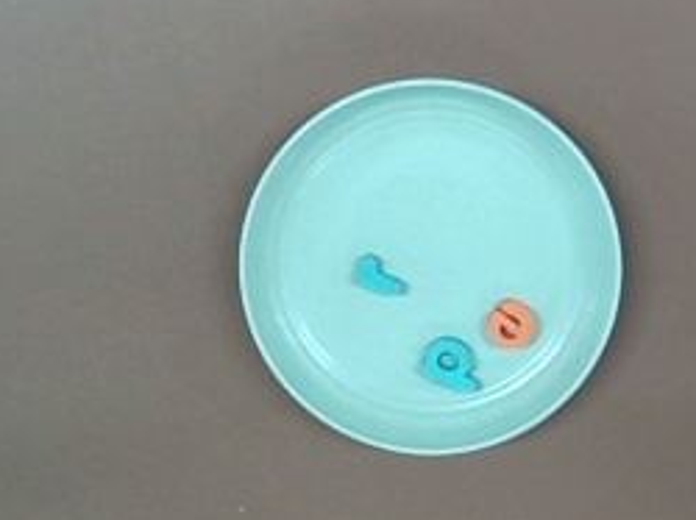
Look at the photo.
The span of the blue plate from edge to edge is eight inches.
